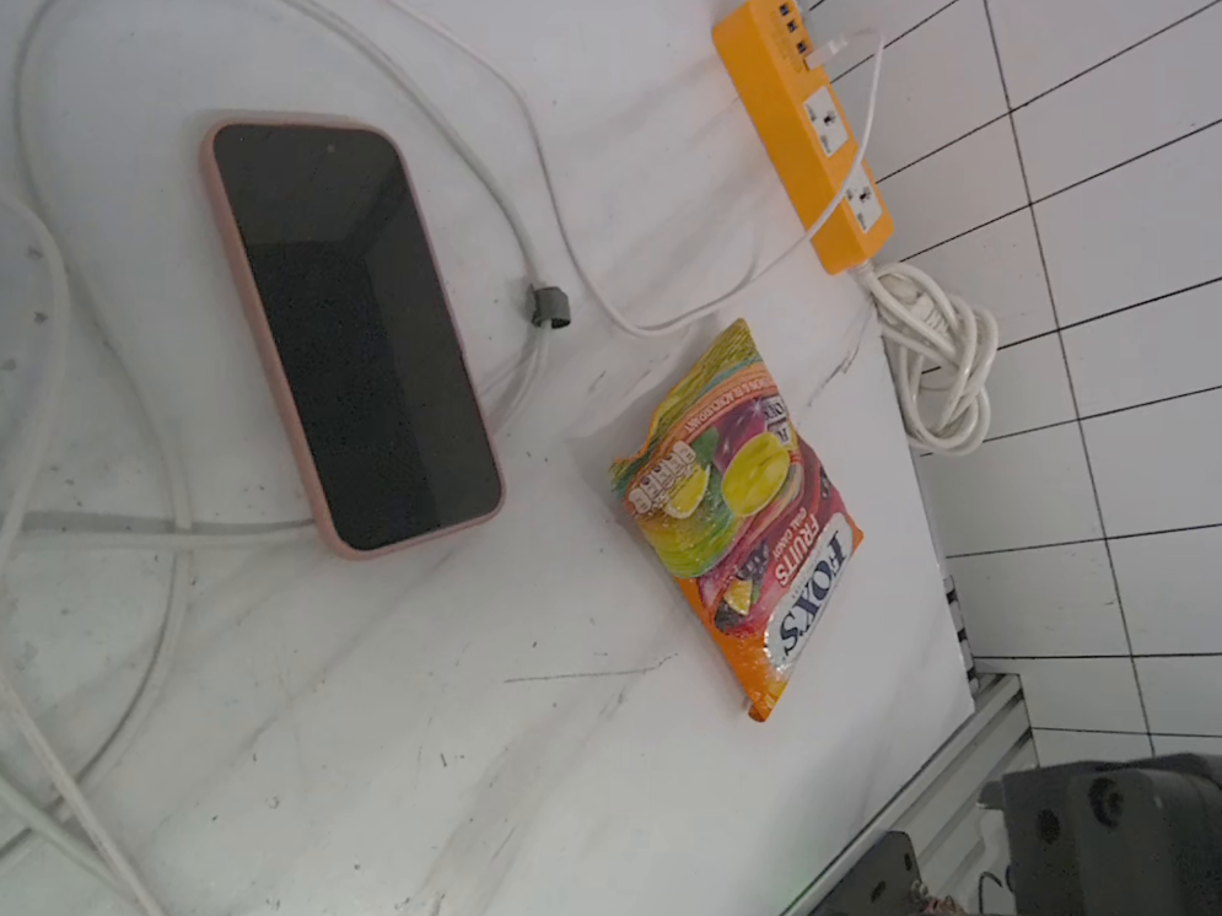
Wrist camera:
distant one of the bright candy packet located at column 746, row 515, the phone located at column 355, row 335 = bright candy packet
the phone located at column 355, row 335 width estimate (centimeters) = 7
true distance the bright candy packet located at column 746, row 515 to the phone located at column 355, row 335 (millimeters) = 199
